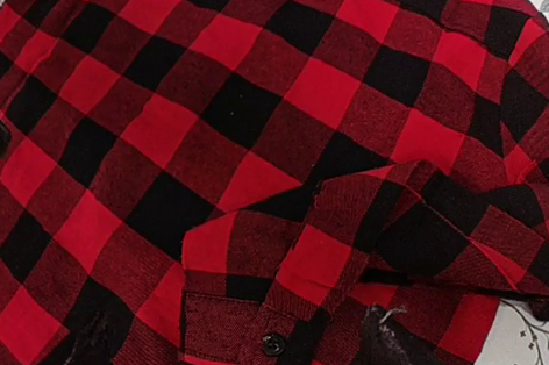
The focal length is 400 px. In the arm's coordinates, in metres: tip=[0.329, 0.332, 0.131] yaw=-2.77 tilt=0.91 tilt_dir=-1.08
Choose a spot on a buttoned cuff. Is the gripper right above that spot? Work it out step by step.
Buttoned cuff: pixel (263, 331)
Spot straight below the gripper: (266, 319)
Gap right in the image: about -0.002 m
Gap up in the image: about -0.007 m
Image right, in the arm's axes = (cos(yaw), sin(yaw)) = (cos(-2.77), sin(-2.77)) = (-0.932, -0.363)
Image up, in the arm's axes = (-sin(yaw), cos(yaw)) = (0.363, -0.932)
Move = gap right * image right + gap up * image up = -0.002 * (-0.932, -0.363) + (-0.007) * (0.363, -0.932) = (-0.001, 0.007) m
Target = tip + move = (0.329, 0.332) + (-0.001, 0.007) = (0.328, 0.339) m
Length of the move = sqrt((-0.001)^2 + 0.007^2) = 0.007 m
Lined up (within 0.02 m)? 0.007 < 0.02, so yes
